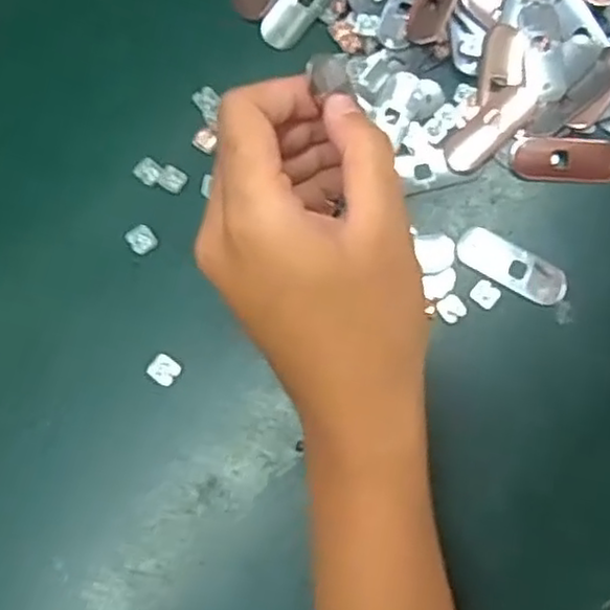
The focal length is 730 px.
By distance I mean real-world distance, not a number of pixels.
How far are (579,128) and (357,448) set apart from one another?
0.178m

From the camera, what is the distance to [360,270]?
237mm

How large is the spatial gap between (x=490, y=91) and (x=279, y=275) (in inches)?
6.05

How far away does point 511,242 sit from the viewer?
314mm

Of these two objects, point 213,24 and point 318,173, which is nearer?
point 318,173

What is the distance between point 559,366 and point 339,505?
0.377ft

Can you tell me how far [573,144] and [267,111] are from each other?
5.97 inches

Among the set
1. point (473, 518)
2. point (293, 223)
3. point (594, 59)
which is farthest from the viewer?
point (594, 59)

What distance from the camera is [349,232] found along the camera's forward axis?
238mm

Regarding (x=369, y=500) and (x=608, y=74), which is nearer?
(x=369, y=500)

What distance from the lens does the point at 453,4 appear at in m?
0.325

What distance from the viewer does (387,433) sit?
0.785ft

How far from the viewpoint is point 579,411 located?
0.292m

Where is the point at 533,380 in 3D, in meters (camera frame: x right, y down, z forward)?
(0.094, 0.031, 0.299)

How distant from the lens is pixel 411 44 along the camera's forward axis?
325 millimetres

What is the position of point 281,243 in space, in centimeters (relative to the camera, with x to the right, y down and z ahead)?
(-0.7, -2.0, 23.2)

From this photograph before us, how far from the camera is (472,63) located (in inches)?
12.67

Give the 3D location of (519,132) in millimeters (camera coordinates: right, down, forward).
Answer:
(97, -78, 317)

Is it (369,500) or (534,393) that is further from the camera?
(534,393)

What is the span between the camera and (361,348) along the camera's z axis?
0.237 m

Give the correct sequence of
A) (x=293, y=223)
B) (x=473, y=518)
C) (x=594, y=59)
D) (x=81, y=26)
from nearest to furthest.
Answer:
1. (x=293, y=223)
2. (x=473, y=518)
3. (x=594, y=59)
4. (x=81, y=26)

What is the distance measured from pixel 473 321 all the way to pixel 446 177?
0.066 meters

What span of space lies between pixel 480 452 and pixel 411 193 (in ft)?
0.371
